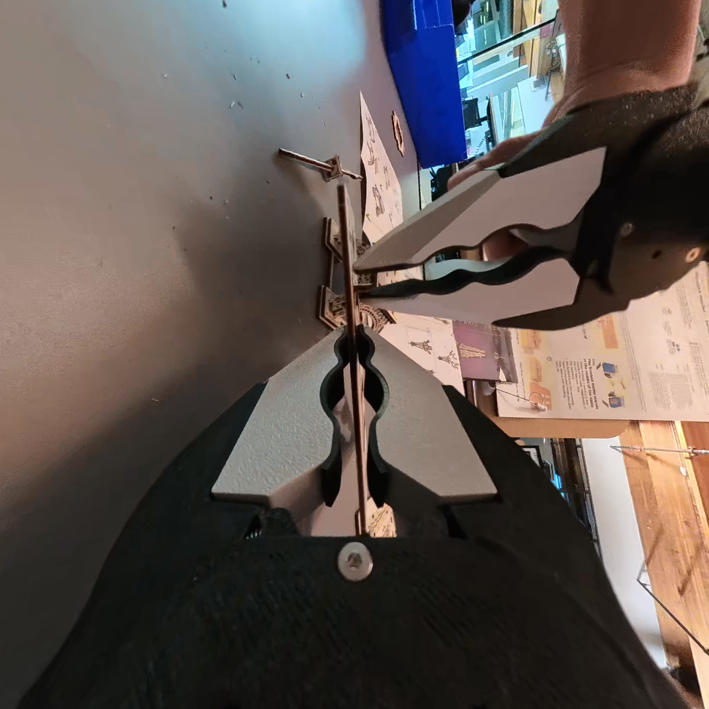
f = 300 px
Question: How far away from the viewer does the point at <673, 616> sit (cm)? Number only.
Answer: 448.3

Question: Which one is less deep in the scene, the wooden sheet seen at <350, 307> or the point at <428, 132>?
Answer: wooden sheet seen at <350, 307>

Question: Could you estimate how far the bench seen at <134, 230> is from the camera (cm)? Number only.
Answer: 9.9

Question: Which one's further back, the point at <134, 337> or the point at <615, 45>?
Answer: point at <615, 45>

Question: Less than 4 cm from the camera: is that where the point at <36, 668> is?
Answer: no

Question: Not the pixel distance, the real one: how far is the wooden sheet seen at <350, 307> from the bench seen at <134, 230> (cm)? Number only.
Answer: 7.8

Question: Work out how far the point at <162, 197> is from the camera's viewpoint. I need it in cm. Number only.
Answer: 10.9

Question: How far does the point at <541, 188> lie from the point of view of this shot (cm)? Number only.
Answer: 11.5

